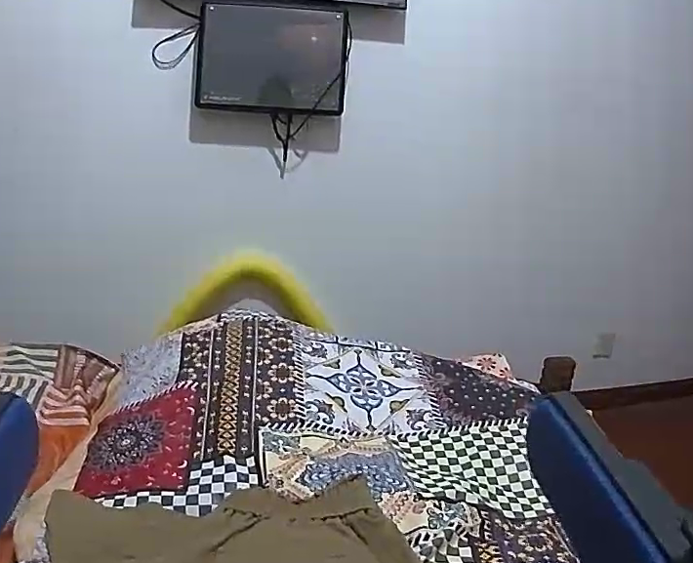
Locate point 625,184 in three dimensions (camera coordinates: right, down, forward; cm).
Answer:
(95.4, -30.7, 186.6)

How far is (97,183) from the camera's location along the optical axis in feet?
5.065

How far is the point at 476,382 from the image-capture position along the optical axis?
92.8 centimetres

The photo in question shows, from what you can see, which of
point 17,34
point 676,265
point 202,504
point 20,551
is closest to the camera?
point 20,551

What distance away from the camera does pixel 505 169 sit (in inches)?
69.38

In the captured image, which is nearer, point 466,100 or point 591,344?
point 466,100

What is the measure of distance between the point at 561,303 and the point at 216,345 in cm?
138.1

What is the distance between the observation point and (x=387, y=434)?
0.824 meters

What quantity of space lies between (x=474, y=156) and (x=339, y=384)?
107.0cm

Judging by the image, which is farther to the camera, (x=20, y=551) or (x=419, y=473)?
(x=419, y=473)

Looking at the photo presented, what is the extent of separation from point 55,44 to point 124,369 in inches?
40.12

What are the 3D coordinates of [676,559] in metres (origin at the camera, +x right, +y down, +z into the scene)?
(0.058, 0.049, 0.084)

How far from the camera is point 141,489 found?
2.134 feet

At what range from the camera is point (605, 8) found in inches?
66.31

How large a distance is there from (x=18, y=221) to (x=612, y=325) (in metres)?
1.988

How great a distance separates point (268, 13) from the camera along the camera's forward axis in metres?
1.439

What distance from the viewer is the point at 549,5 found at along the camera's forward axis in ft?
5.401

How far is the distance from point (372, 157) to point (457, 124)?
0.275 metres

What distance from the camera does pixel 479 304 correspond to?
6.158 feet

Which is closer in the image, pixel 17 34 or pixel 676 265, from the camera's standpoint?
pixel 17 34

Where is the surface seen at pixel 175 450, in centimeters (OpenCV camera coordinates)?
(-21.1, 21.6, 71.5)

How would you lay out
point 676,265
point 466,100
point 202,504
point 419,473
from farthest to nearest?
point 676,265
point 466,100
point 419,473
point 202,504

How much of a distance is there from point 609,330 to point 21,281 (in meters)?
1.956
